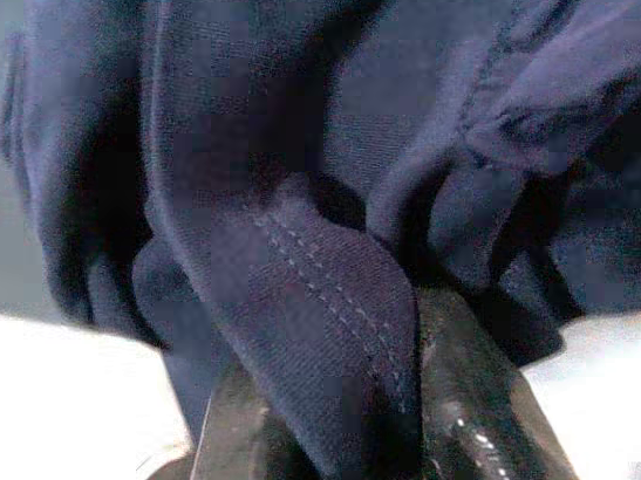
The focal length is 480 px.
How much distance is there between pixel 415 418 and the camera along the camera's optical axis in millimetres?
61

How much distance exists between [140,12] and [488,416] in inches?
3.16

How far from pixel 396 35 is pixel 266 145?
1.23 inches

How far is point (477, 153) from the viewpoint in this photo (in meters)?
0.08

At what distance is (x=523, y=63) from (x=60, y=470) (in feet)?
3.53

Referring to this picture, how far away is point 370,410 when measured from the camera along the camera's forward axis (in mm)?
60

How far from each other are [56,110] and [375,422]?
0.256 feet

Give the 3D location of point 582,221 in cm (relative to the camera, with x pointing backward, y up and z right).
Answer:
(-9.7, 0.4, 5.5)

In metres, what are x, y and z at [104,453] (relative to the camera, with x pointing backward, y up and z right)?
(-0.878, -0.401, -0.405)

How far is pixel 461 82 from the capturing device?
0.267ft

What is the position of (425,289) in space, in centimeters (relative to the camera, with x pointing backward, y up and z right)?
(-7.3, -0.8, 1.6)

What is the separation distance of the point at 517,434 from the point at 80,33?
94mm

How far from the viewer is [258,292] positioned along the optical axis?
0.219 ft

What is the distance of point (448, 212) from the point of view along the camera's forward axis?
83mm

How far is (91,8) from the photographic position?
0.08 meters

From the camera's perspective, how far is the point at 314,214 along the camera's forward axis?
0.258ft

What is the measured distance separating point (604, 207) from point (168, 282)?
89 millimetres

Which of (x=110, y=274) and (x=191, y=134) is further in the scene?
(x=110, y=274)

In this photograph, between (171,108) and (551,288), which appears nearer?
(171,108)

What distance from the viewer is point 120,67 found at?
0.08m
